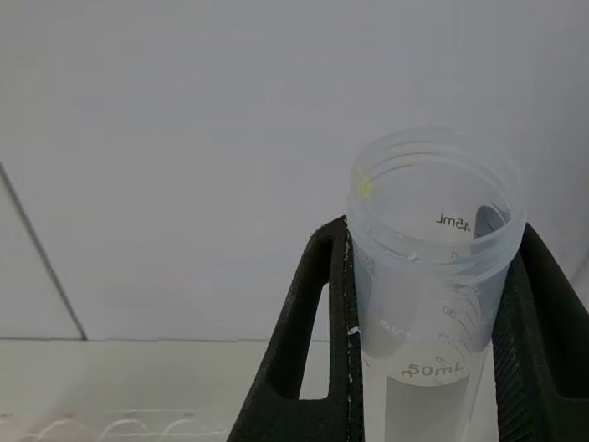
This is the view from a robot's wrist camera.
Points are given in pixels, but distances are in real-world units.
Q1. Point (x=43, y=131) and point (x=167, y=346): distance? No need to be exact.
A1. 22 cm

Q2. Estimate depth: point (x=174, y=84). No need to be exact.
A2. 30 cm

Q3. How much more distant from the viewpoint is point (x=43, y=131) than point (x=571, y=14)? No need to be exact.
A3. 6 cm

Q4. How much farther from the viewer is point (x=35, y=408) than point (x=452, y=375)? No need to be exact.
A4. 29 cm

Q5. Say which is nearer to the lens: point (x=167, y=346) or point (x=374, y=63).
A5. Point (x=374, y=63)

